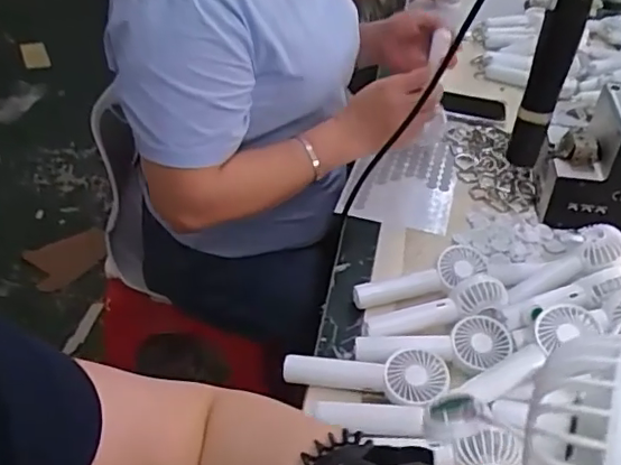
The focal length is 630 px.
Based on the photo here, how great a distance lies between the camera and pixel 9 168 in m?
1.984

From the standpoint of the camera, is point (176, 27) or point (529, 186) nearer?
point (176, 27)

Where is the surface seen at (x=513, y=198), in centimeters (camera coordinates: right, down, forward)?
(26.2, -4.3, 80.1)

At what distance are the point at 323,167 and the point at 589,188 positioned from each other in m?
0.310

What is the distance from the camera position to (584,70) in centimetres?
104.9

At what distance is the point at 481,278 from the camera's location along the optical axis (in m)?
0.609

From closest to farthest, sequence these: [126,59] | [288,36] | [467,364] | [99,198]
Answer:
[467,364]
[126,59]
[288,36]
[99,198]

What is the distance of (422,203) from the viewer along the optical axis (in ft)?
2.588

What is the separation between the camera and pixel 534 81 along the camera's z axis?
62.5 cm

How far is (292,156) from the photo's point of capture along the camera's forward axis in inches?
28.18

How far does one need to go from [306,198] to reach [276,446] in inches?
21.11

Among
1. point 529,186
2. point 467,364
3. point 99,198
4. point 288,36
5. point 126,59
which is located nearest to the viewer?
point 467,364

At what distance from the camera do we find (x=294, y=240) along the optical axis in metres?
0.881

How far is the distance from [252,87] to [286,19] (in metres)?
0.090

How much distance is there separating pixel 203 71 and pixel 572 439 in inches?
21.35

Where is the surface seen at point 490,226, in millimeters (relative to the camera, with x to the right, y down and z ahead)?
(217, -7, 752)

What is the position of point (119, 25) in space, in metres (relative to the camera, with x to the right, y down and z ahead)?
(-0.183, -0.199, 0.616)

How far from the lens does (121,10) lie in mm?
611

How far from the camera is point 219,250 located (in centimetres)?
85.7

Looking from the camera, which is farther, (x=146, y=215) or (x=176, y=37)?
(x=146, y=215)

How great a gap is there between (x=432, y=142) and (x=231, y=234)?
12.16 inches

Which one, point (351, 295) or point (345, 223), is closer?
point (351, 295)

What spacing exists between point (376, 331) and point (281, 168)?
0.222 metres
